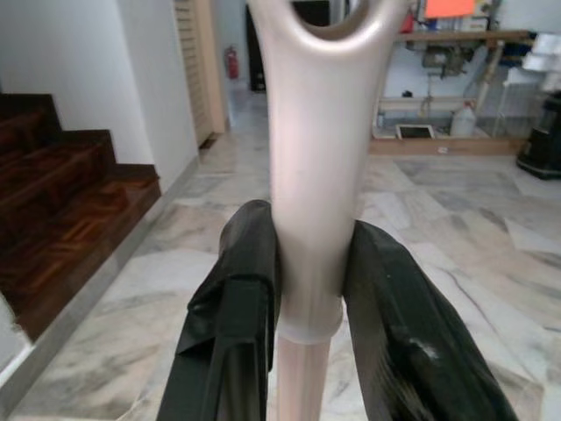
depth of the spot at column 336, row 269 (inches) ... 3.5
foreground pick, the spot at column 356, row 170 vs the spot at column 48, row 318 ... spot at column 356, row 170
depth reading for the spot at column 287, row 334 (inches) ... 4.2
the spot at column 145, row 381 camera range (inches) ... 36.9
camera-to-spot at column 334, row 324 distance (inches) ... 4.1
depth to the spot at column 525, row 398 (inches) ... 34.3
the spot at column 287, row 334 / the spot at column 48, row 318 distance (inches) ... 44.2
